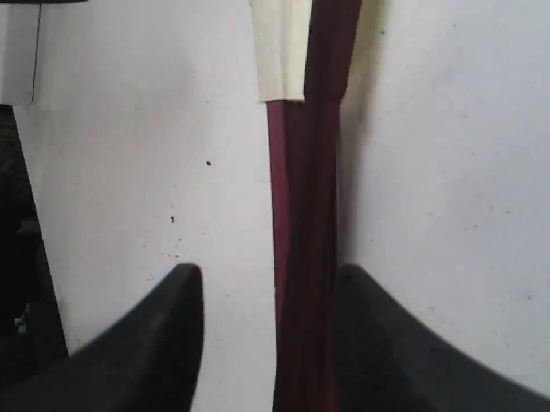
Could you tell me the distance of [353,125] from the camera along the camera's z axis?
17.7 centimetres

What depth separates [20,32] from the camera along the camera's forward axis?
552 mm

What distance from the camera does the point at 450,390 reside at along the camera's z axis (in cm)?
6.7

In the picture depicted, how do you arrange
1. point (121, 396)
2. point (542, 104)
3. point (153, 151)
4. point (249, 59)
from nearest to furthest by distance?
point (121, 396) → point (542, 104) → point (249, 59) → point (153, 151)

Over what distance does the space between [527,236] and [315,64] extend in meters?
0.078

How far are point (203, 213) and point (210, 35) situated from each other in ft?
0.297

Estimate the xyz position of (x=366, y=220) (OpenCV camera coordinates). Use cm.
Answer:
(3.0, 0.5, 17.0)

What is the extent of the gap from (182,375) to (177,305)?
0.015 metres

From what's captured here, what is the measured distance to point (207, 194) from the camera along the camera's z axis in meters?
0.256

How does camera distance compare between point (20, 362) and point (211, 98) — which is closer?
point (211, 98)

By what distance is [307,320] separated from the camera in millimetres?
168

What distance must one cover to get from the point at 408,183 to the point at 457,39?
0.142 ft

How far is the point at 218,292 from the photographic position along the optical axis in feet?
0.798

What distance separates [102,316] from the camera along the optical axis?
37.7cm

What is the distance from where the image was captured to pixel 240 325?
0.227m

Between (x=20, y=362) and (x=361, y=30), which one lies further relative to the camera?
(x=20, y=362)

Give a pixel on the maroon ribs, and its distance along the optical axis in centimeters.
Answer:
(306, 200), 16.4 centimeters

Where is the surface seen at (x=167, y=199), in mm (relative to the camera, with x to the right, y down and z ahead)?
(-61, -4, 292)
